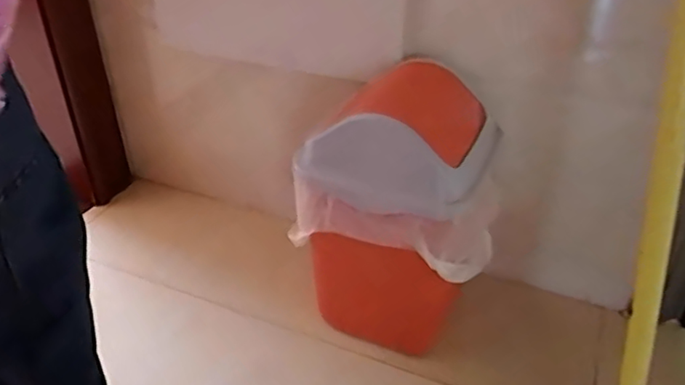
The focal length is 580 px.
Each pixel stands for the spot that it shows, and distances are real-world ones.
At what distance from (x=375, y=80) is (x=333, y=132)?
17.9cm

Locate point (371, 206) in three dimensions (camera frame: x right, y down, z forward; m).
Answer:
(0.029, 0.015, 0.600)

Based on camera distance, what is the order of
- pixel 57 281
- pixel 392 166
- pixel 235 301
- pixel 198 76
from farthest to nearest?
pixel 198 76, pixel 235 301, pixel 392 166, pixel 57 281

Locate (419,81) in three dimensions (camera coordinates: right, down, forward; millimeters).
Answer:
(95, -137, 721)

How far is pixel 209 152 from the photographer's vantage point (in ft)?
3.234

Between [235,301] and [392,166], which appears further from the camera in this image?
[235,301]

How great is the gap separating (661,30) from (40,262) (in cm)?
55.2

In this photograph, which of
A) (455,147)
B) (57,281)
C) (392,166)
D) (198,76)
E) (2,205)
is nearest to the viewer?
(2,205)

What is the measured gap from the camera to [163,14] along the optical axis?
2.726ft

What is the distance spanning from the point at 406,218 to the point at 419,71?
21.5 cm

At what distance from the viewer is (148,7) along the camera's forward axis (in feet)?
2.762

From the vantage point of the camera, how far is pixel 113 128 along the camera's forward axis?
100.8cm

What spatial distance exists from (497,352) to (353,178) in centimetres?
31.2

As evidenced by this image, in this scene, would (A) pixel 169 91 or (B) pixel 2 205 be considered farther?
(A) pixel 169 91

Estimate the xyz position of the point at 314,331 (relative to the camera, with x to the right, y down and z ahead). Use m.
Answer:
(-0.038, 0.189, 0.794)

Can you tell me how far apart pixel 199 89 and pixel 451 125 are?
0.451 meters

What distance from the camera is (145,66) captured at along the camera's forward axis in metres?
1.000

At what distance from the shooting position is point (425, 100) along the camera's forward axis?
0.728 meters

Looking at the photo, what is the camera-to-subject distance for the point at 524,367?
2.379 feet

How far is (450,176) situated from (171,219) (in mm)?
573

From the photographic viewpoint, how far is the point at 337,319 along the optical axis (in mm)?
763

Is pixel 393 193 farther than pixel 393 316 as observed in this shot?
No

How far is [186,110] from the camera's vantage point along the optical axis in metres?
0.986
